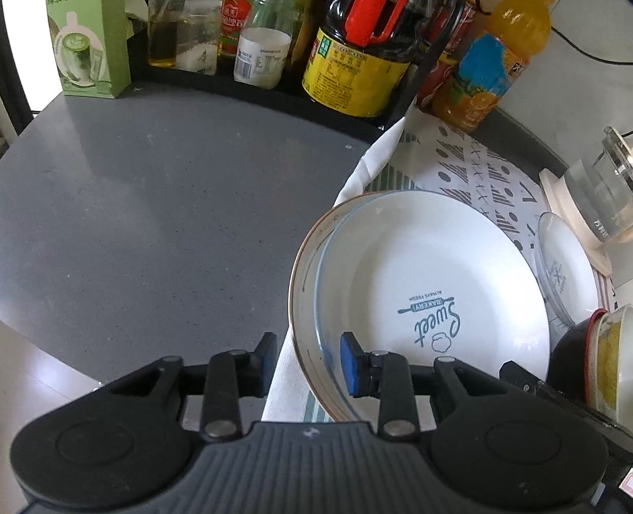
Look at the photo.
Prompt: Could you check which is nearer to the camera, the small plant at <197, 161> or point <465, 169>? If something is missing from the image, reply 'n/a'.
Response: n/a

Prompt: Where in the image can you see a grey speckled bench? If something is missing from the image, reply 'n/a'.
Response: <150, 206>

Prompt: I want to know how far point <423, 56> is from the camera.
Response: around 24.1 cm

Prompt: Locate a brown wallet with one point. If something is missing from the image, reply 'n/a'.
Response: n/a

